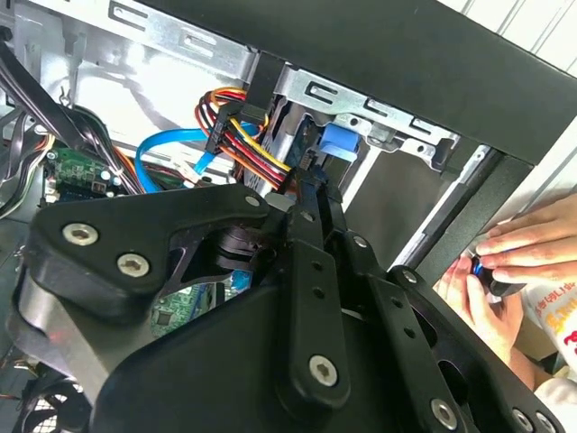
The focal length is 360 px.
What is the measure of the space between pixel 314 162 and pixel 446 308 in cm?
8.9

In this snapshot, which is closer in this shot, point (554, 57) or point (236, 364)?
point (236, 364)

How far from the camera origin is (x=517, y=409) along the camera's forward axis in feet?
0.258

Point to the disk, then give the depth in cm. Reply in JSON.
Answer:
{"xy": [338, 143], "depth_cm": 15.8}

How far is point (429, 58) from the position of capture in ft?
0.419

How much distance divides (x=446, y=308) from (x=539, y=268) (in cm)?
33.9

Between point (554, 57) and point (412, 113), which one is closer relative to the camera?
point (412, 113)

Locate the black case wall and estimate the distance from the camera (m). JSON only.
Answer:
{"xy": [469, 63], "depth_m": 0.130}

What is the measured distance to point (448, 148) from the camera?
0.511 ft

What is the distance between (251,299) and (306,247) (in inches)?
0.91

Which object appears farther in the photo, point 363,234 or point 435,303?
point 363,234

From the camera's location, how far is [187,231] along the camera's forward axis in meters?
0.087

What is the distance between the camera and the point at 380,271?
116 mm

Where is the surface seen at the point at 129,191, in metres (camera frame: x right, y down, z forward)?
(-0.114, -0.017, 0.259)

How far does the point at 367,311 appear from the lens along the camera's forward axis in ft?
0.309

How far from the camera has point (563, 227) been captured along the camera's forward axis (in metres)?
0.364

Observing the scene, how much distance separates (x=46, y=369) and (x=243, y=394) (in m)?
0.402

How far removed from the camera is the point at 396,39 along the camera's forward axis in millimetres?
123

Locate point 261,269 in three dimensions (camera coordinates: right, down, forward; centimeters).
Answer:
(-0.8, 1.7, 11.3)
